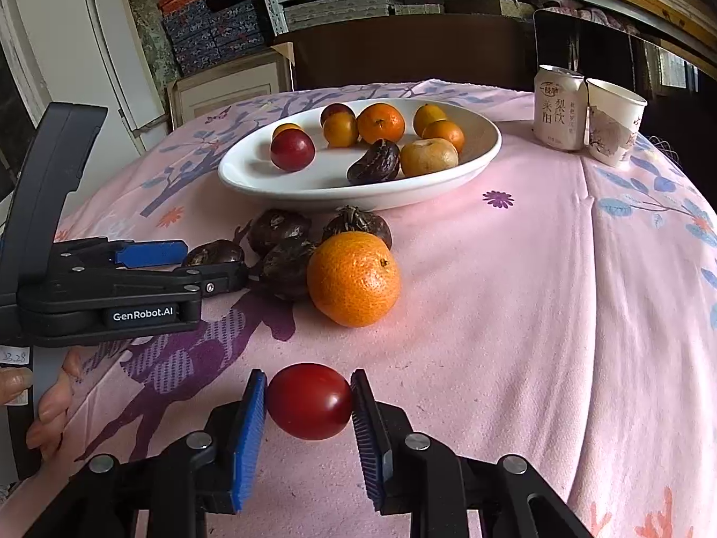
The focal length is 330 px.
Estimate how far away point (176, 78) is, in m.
1.28
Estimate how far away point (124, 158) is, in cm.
121.2
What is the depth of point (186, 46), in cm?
115.4
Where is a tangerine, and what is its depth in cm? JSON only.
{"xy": [353, 272], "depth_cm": 14.6}
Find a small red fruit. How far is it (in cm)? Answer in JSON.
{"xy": [294, 152], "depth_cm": 26.9}
